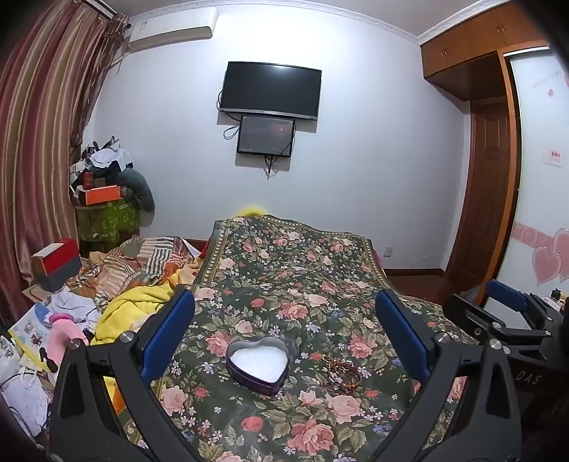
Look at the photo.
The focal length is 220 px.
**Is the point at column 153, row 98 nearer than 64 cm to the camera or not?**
no

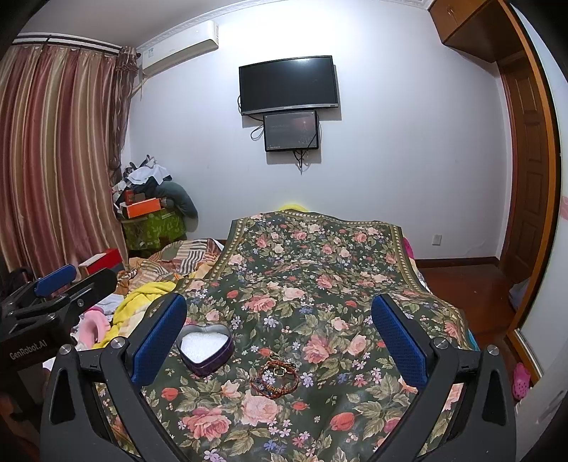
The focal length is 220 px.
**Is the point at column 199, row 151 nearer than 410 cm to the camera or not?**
yes

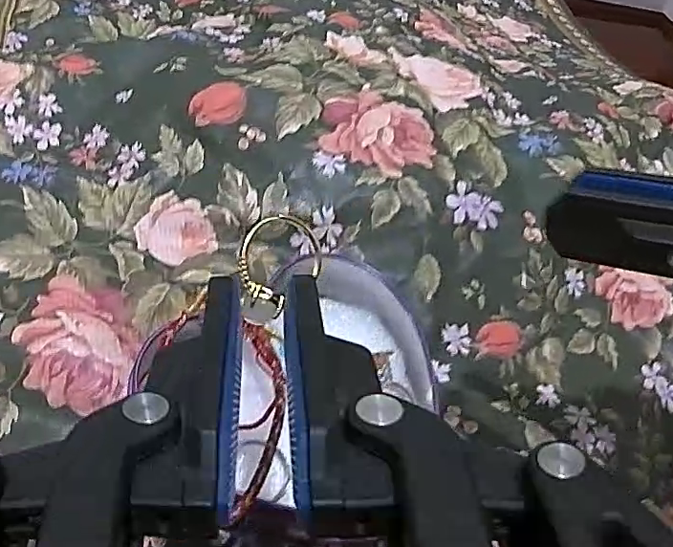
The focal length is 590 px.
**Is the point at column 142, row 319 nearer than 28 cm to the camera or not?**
yes

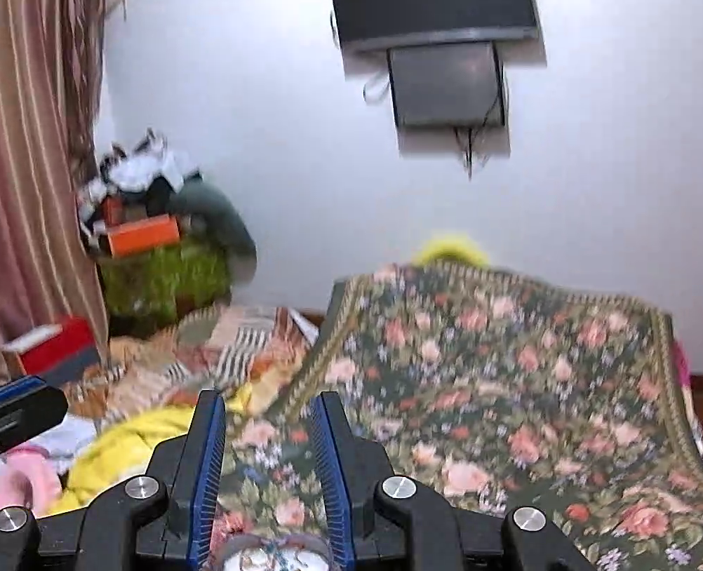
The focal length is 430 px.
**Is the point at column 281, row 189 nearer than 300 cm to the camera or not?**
yes

